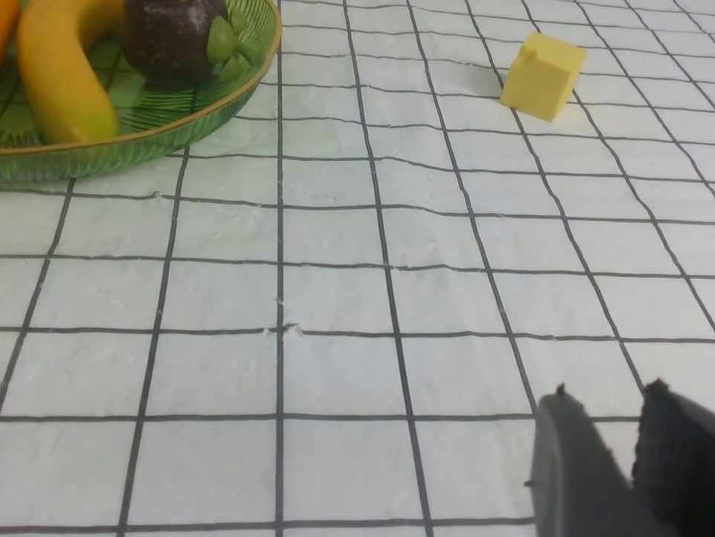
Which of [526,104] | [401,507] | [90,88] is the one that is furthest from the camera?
[526,104]

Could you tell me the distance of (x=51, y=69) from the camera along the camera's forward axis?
0.321 meters

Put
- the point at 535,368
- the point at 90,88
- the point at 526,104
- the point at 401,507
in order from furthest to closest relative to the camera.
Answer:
the point at 526,104 → the point at 90,88 → the point at 535,368 → the point at 401,507

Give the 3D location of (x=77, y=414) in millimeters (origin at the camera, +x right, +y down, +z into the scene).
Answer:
(-97, 50, 232)

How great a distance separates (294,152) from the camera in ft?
1.175

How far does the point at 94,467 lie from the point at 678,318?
0.807 feet

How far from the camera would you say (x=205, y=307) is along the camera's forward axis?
0.273m

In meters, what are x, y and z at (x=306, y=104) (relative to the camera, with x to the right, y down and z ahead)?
(-0.030, -0.095, 0.394)

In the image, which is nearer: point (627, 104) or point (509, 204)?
point (509, 204)

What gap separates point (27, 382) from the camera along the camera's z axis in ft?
0.784

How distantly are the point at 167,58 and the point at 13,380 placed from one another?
191mm

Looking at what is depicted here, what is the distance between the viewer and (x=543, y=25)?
515 millimetres

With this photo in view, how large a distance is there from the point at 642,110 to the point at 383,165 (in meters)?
0.191

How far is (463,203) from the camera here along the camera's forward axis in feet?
1.126

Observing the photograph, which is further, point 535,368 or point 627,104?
point 627,104

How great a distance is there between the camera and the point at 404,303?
0.288 m

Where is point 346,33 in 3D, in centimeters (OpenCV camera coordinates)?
(-0.7, -16.1, 46.7)

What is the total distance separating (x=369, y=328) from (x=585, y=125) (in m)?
0.222

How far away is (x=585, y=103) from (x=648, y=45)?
119mm

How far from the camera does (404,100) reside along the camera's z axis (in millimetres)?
412

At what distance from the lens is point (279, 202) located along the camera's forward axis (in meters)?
0.326

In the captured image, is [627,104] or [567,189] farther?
[627,104]

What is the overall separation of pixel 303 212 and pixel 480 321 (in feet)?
0.326
